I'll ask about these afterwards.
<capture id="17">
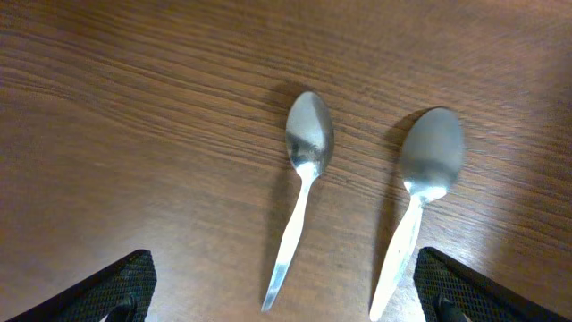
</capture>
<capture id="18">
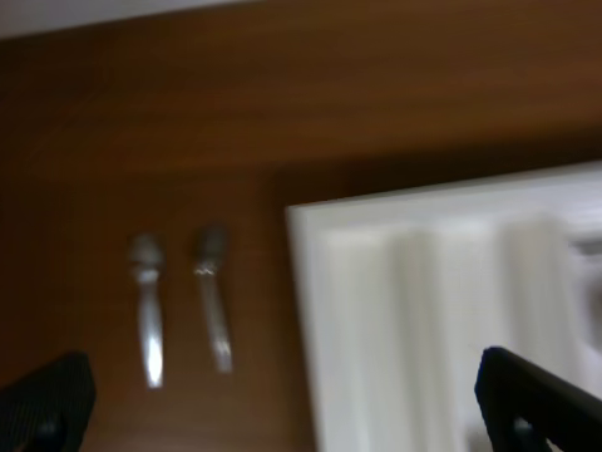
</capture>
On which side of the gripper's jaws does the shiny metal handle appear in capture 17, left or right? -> right
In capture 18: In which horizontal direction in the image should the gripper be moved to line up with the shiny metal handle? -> left
